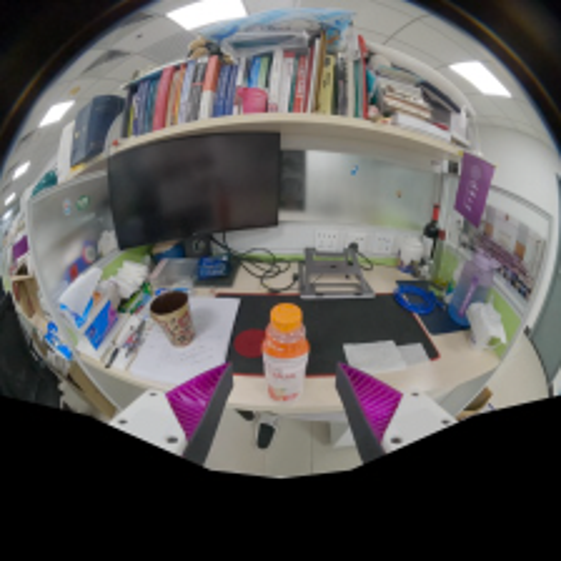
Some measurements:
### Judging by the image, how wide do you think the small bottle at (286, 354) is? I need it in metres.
Around 0.062 metres across.

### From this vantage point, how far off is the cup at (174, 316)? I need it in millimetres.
Looks like 390 millimetres.

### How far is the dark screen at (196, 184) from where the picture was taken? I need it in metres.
I'd estimate 0.575 metres.

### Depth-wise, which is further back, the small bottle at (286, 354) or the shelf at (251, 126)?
The shelf is farther.

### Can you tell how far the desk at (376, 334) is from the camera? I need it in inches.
That's 19.5 inches.

